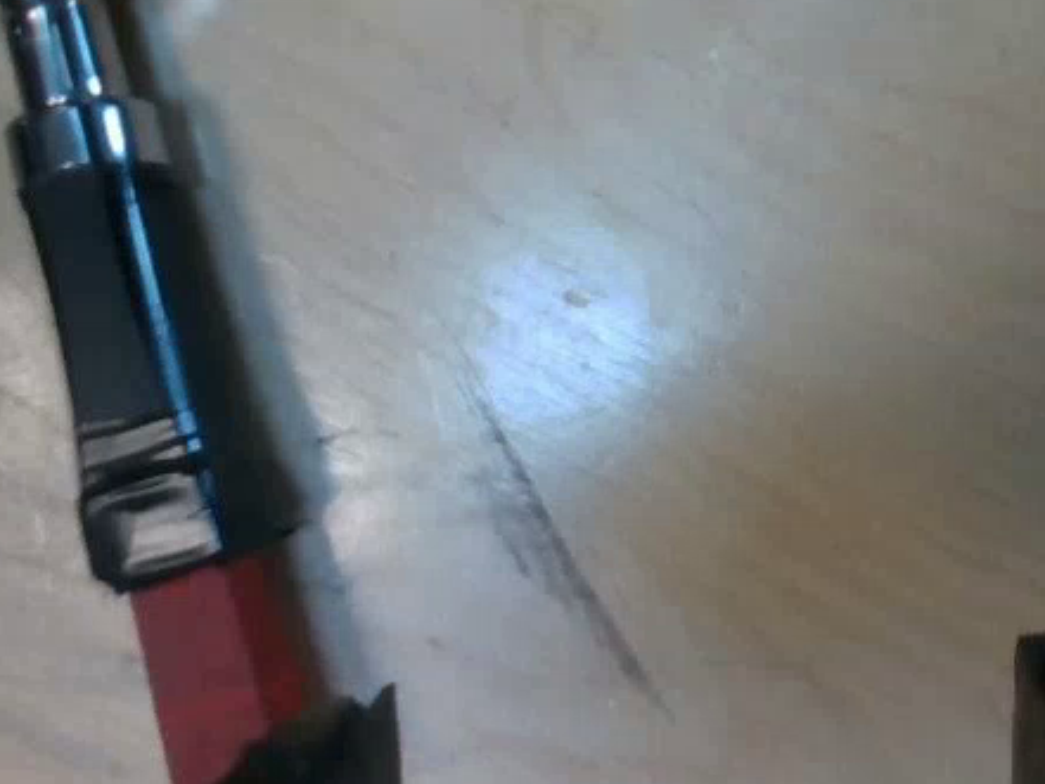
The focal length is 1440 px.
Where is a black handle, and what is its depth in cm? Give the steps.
Pixel: (181, 493)
Opposite edges: (71, 169), (199, 564)
Size in pixels = sqrt((199 - 71)^2 + (564 - 169)^2) = 415 px
Actual size ≈ 7.0 cm
Distance from the camera = focal length * actual size / size in pixels = 1440 * 7.0 / 415 = 24.3 cm
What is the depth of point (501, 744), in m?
0.277
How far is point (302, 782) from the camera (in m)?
0.096
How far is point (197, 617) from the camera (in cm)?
25.3
